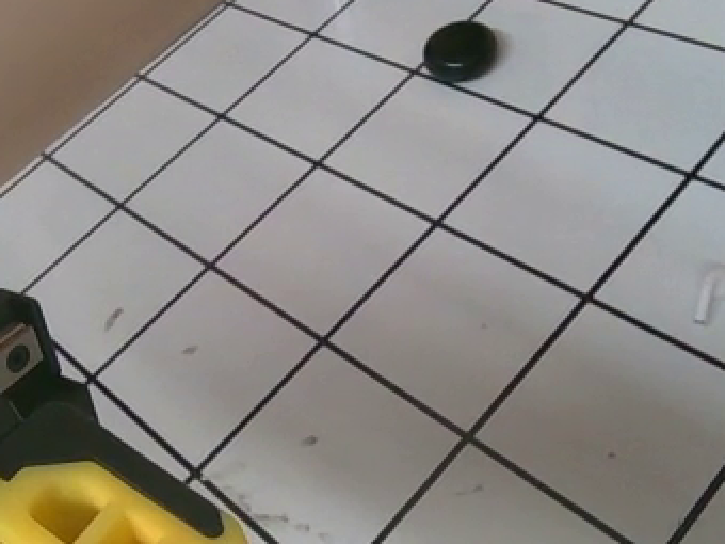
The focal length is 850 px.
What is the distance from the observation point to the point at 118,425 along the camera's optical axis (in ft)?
1.515

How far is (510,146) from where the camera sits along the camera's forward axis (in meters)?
0.533

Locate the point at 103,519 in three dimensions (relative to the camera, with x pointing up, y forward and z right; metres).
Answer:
(-0.039, 0.129, -0.041)

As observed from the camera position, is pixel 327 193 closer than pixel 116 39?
Yes

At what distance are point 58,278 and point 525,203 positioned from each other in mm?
302

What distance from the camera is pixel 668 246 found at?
462 millimetres

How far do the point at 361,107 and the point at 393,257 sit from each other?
5.38 inches

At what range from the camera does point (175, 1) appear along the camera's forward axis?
0.762m

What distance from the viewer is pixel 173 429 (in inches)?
17.79

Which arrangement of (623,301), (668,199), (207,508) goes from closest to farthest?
(207,508) < (623,301) < (668,199)

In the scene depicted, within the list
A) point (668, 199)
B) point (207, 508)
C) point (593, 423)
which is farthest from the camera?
point (668, 199)

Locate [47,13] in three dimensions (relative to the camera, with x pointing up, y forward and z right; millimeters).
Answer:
(211, 672, -257)

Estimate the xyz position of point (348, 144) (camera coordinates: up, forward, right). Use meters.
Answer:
(0.084, 0.565, -0.010)

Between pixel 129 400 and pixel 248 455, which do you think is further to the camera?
pixel 129 400

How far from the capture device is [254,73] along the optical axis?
63.4cm

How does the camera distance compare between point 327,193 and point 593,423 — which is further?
point 327,193

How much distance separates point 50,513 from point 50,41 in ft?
2.076

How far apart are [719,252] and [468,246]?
0.423ft

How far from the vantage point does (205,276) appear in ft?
1.699

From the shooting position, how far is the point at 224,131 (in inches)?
23.66

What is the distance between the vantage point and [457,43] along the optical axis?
58.0cm

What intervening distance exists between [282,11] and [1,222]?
0.276m

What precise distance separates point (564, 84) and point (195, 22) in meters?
0.315
